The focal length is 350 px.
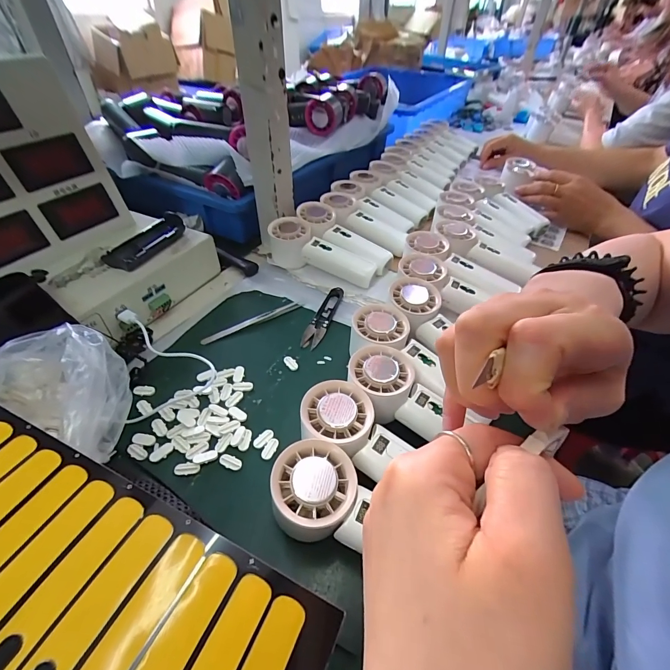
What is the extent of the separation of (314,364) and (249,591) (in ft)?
0.758

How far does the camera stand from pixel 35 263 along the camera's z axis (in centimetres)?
39.3

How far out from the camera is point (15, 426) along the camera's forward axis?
0.689 ft

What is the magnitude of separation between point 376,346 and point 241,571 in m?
0.207

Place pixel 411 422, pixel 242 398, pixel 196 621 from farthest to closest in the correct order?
pixel 242 398
pixel 411 422
pixel 196 621

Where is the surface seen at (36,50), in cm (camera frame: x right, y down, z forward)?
(-46.5, -44.3, 54.5)

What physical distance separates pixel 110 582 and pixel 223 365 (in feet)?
0.728

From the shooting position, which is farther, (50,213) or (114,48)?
(114,48)

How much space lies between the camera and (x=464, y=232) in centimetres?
48.6

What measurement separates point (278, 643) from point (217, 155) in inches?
21.84

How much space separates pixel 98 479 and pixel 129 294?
0.247 meters

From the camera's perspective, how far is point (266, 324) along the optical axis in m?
0.421

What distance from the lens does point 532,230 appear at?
553mm

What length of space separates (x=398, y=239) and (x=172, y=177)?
0.362 m

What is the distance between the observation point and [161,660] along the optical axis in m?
0.148

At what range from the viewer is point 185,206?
22.40 inches

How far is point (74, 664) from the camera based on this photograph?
0.143 meters

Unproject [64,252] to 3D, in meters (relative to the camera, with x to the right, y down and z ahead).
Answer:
(-0.317, -0.097, 0.411)

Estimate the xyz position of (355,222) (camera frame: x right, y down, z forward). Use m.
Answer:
(0.030, -0.170, 0.530)

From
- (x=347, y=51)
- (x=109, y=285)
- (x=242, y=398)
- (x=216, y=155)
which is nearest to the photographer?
(x=242, y=398)

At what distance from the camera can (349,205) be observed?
21.58 inches

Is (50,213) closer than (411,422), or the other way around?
(411,422)

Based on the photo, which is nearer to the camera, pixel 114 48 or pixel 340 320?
pixel 340 320
